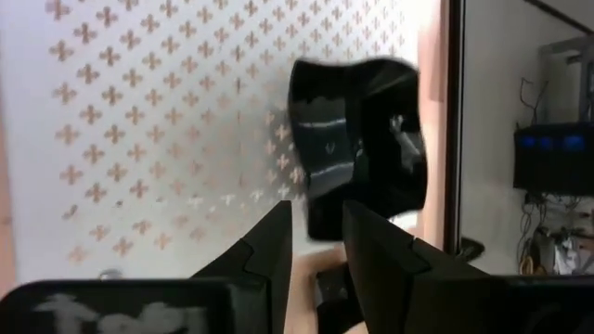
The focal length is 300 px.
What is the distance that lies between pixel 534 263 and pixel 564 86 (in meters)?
1.459

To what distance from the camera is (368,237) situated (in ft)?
0.281

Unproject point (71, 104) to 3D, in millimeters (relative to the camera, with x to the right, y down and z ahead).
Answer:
(-89, -24, 119)

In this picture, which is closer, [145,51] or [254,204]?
[145,51]

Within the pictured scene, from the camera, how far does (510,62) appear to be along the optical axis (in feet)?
7.237

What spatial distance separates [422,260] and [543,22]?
329.5 centimetres

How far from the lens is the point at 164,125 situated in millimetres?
137

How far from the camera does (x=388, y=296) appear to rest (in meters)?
0.075

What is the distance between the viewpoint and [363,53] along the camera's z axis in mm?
196

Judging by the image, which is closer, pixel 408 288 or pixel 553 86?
pixel 408 288

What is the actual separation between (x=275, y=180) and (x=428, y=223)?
1.274ft

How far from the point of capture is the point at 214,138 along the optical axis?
0.490ft

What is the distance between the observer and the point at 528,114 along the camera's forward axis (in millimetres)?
2353

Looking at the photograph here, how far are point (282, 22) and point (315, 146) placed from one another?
0.070 meters

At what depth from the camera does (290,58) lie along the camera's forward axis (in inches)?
6.65

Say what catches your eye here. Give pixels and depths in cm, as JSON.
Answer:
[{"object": "plate", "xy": [360, 144], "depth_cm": 16.6}]

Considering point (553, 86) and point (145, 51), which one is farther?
point (553, 86)

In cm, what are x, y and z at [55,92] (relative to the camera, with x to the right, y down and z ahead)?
(-9.3, -2.8, 11.6)
